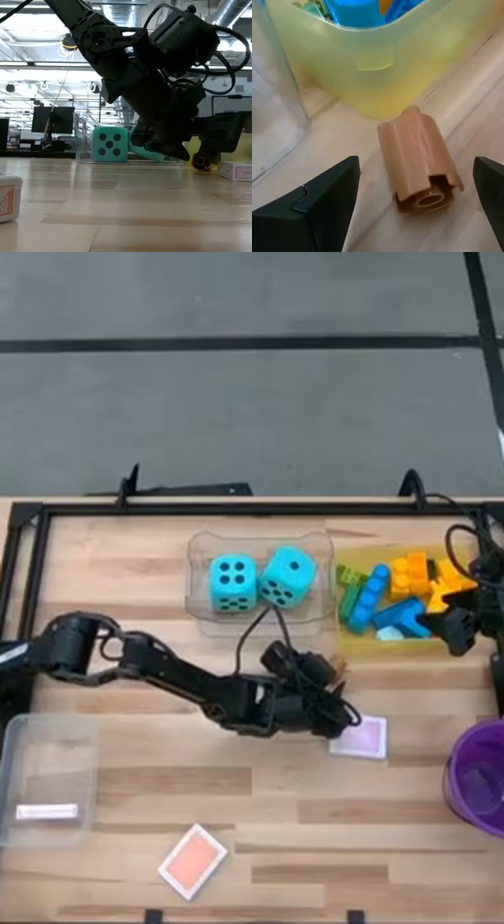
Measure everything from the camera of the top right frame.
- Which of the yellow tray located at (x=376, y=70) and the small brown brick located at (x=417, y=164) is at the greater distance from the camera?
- My answer is the yellow tray.
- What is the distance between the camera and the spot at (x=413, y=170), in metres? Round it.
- 0.10 metres, roughly.
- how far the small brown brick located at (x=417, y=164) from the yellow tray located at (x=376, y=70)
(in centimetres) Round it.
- It's about 6 centimetres.
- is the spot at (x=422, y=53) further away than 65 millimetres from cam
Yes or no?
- yes
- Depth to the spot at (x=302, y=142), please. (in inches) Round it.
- Roughly 6 inches from the viewpoint.
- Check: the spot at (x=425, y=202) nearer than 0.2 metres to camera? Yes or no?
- yes
